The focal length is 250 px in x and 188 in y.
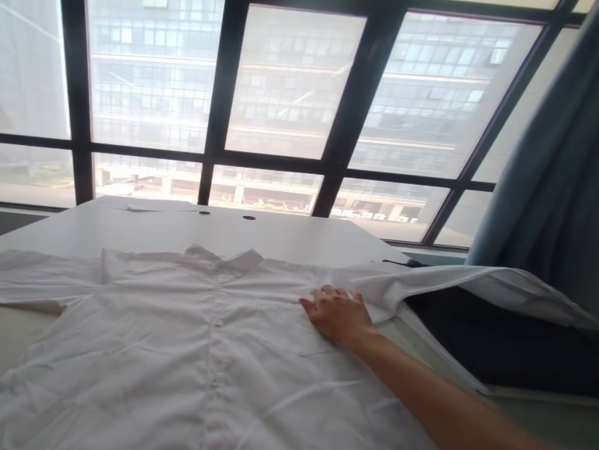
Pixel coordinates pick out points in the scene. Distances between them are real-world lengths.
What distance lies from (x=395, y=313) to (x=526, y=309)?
0.218 metres

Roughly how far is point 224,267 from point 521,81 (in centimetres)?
234.0

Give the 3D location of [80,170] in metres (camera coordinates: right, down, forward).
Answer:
(-1.414, -0.474, 1.273)

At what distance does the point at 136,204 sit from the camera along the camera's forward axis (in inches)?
36.49

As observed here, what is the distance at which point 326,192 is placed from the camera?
1.795 m

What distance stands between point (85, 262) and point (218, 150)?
1182mm

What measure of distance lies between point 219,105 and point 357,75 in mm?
813

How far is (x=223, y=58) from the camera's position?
121.7cm

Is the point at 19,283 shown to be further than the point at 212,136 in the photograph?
No

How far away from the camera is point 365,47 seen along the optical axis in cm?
145.8

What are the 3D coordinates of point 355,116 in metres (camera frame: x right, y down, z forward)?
(0.316, -0.860, 1.574)

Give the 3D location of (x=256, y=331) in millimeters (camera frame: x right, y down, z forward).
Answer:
(-72, 226, 422)

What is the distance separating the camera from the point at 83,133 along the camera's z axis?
1124 mm

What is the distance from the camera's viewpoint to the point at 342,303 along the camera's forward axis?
0.478 metres

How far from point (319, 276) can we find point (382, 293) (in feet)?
0.410

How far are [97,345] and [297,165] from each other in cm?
150.0

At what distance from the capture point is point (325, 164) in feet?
5.384

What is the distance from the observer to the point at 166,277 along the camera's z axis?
0.487 meters

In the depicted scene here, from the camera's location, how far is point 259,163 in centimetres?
148.9
